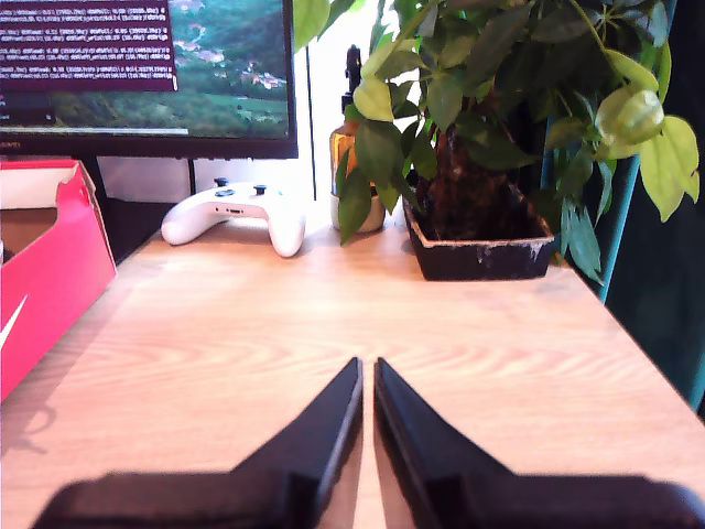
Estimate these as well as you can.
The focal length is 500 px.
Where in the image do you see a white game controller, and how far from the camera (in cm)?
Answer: 237,212, 55.4 cm
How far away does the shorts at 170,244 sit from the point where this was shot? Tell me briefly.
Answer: I can't tell, because I don't see any shorts.
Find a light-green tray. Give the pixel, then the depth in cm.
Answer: I don't see any light-green tray in this image.
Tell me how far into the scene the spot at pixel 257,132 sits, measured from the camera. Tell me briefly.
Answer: The spot at pixel 257,132 sits 46.1 cm from the camera.
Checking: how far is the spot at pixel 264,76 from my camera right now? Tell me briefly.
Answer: The depth of the spot at pixel 264,76 is 44.0 cm.
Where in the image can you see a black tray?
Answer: 479,248
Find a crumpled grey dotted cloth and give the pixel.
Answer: I can't spot any crumpled grey dotted cloth.
